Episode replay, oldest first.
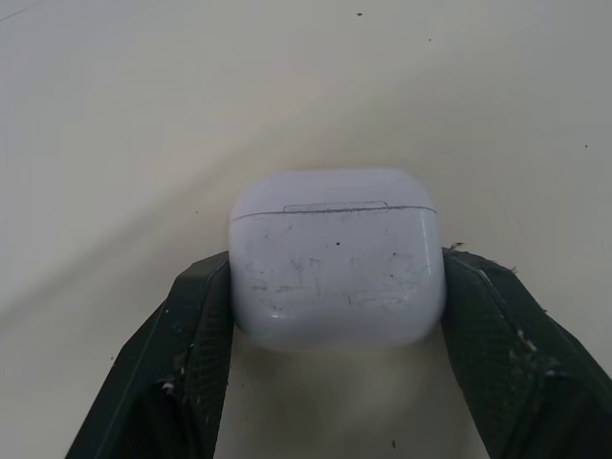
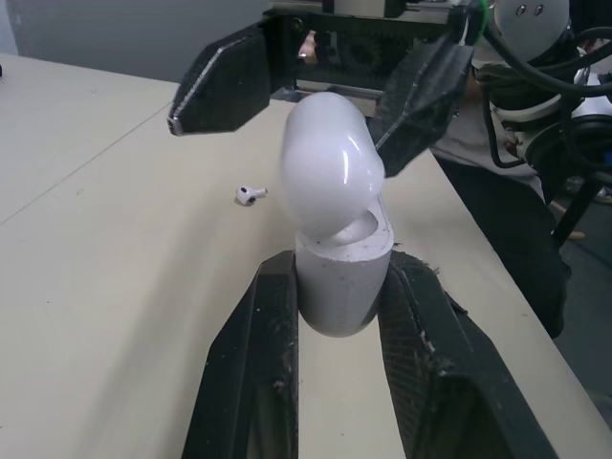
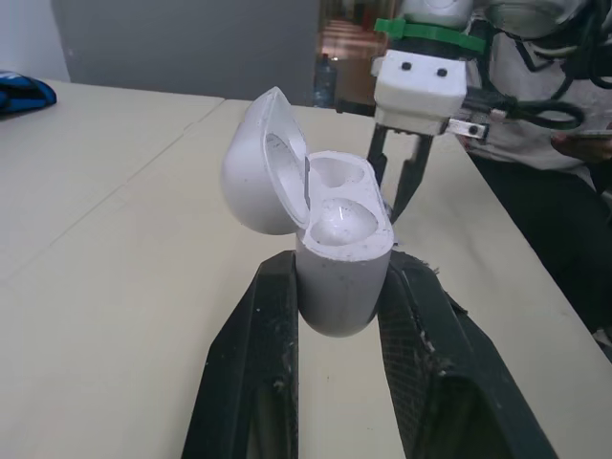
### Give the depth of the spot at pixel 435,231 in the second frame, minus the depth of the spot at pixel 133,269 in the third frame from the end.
26cm

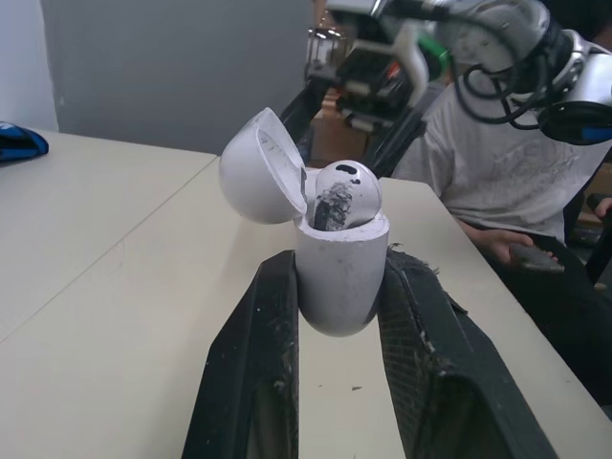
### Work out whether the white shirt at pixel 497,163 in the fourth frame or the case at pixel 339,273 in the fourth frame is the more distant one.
the white shirt

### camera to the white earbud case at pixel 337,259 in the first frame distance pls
8cm

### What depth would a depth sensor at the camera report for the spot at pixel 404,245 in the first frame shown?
8cm

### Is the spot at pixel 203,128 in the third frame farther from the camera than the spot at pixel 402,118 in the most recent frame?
yes

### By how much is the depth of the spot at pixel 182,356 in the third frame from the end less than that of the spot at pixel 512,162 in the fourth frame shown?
71cm

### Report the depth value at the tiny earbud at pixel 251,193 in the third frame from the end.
35cm

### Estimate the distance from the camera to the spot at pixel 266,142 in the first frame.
12cm

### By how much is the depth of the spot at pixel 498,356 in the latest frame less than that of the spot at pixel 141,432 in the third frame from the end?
11cm

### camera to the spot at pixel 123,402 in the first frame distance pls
6cm

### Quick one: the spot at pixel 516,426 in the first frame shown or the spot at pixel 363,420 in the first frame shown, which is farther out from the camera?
the spot at pixel 363,420 in the first frame shown

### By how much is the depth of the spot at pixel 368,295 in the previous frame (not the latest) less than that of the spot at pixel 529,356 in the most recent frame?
21cm

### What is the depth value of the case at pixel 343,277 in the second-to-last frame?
8cm

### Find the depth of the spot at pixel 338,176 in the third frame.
10cm

